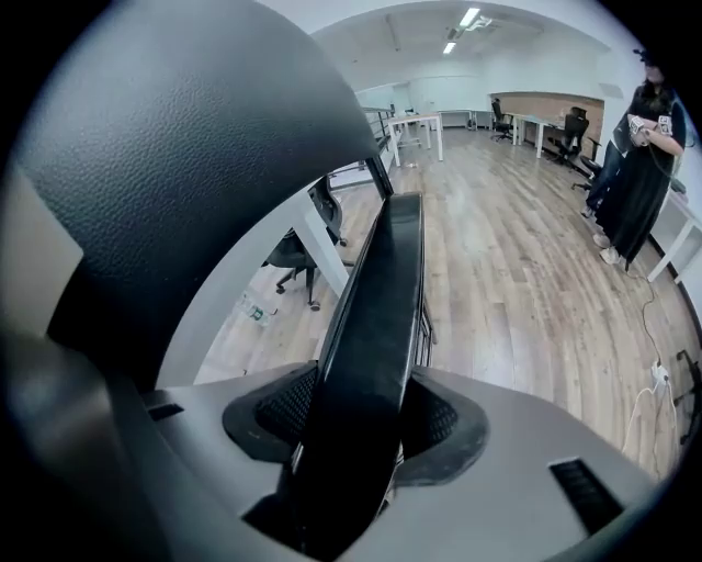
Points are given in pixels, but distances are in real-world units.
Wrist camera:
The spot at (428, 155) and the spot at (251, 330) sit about 3.72 m from each other.
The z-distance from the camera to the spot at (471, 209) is 1.21 m.
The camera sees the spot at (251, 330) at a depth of 1.11 m.
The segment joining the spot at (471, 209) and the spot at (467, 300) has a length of 0.95 m.
